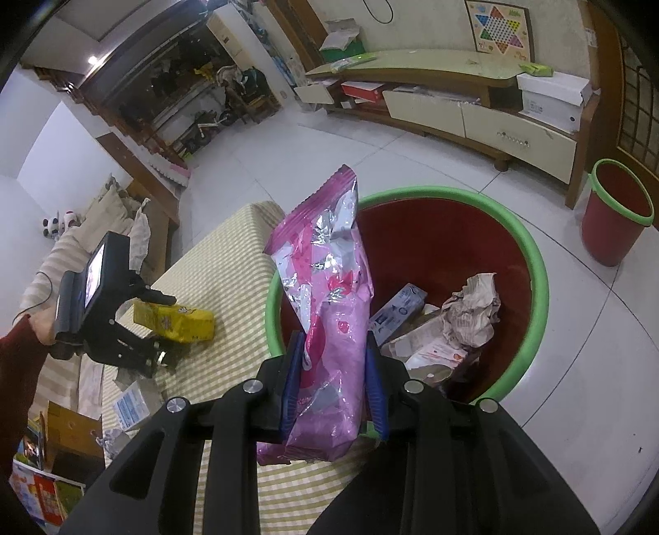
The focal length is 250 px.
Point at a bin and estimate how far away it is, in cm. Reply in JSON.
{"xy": [531, 254], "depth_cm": 15.4}
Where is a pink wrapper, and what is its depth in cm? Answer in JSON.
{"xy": [325, 304], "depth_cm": 11.5}
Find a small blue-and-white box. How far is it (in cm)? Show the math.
Pixel: (397, 310)
Edge pixels: (387, 302), (405, 322)
Span in the image = sqrt((405 - 387)^2 + (322 - 302)^2) = 27 px
True span ≈ 3.9 cm
Depth = focal length * true span / span in the image = 250 * 3.9 / 27 = 36.1 cm
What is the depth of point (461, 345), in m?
0.245
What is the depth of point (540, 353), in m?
0.460
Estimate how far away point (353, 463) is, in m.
0.171
